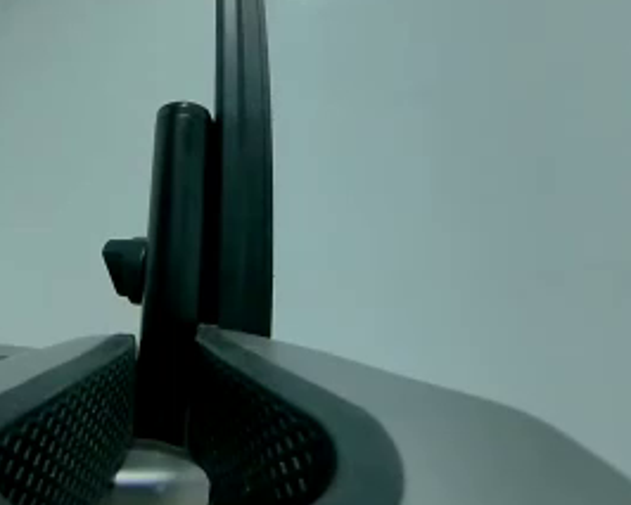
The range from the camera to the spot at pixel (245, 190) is 11.6cm.
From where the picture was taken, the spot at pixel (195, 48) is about 73.8cm away.
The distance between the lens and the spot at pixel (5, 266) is 75.2cm.
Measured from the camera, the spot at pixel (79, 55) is 76.8cm away.
